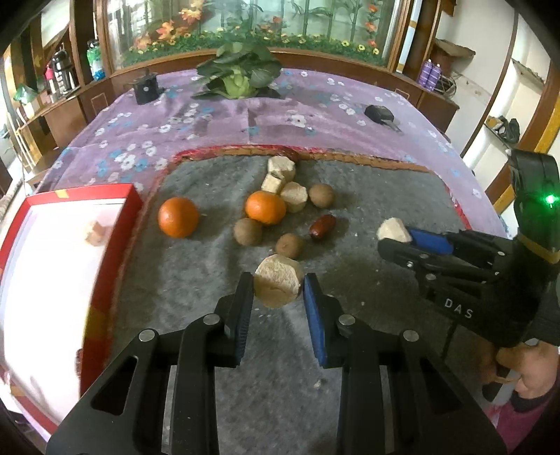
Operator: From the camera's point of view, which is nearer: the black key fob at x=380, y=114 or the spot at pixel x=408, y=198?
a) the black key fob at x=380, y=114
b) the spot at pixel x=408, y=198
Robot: b
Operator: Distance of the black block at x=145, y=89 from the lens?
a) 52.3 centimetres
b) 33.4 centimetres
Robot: b
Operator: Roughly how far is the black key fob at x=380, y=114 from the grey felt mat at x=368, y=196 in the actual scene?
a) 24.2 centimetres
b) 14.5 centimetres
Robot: a
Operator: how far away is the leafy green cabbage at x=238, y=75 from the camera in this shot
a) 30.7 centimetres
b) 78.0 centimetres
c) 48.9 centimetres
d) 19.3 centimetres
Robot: a
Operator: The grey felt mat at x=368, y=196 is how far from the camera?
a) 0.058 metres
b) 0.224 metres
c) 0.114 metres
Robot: b
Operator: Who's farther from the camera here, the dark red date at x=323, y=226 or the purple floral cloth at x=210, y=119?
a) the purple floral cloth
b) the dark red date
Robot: a
